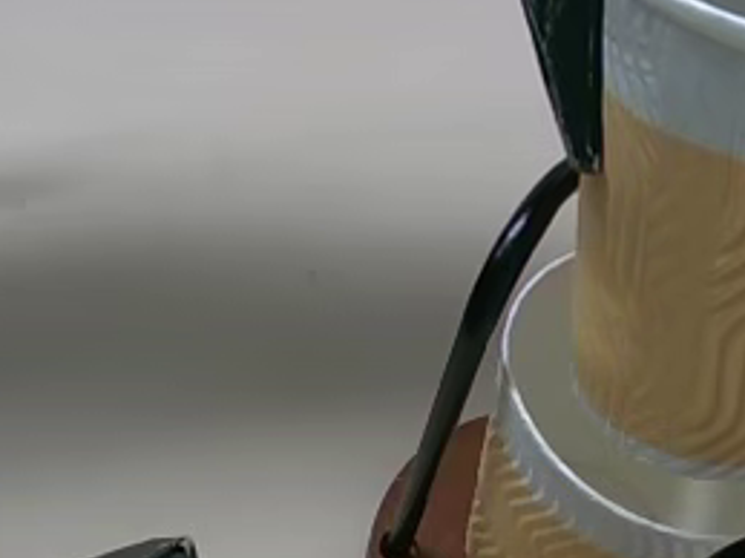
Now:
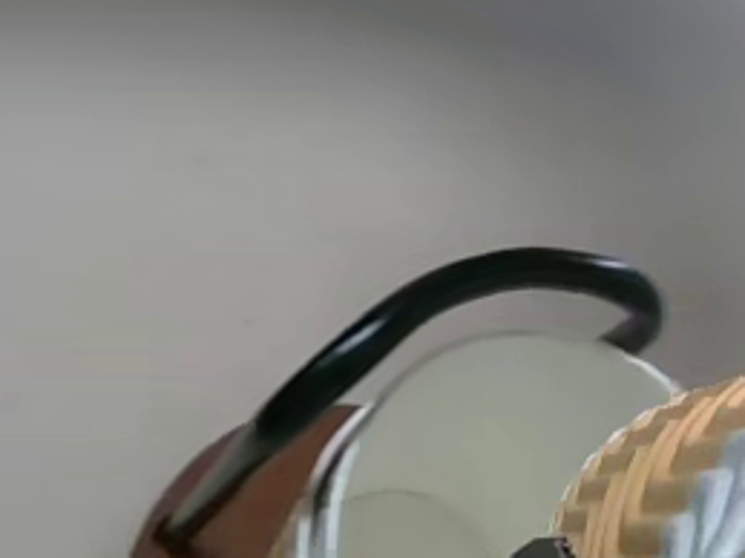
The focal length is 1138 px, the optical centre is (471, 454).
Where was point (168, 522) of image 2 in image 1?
[387, 537]
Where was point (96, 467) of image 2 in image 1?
[314, 516]
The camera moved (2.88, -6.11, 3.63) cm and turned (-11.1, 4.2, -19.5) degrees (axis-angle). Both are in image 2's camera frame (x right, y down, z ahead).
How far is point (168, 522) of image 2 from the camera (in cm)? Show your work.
Match in image 1: (387, 537)
Lens distortion: small
With the camera's turn undone = (387, 537) rotated by (11.1, -4.2, 19.5) degrees = (317, 272)
Disparity in y = 272 - 522 = -250 px
Pixels from centre = 272 - 454 = -182 px
Depth = (focal length · move down - pixels from centre · move ahead) / disparity = (1138 · (-6.11) - (-182) · 3.63) / (-250) = (-6953.18 - (-660.66)) / (-250) = -6292.52 / (-250) = 25.2 cm
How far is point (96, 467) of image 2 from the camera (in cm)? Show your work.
Match in image 1: (314, 516)
Lens distortion: small
With the camera's turn undone = (314, 516) rotated by (11.1, -4.2, 19.5) degrees = (253, 226)
Disparity in y = 226 - 467 = -241 px
Pixels from centre = 226 - 454 = -228 px
Depth = (focal length · move down - pixels from centre · move ahead) / disparity = (1138 · (-6.11) - (-228) · 3.63) / (-241) = (-6953.18 - (-827.64)) / (-241) = -6125.54 / (-241) = 25.4 cm
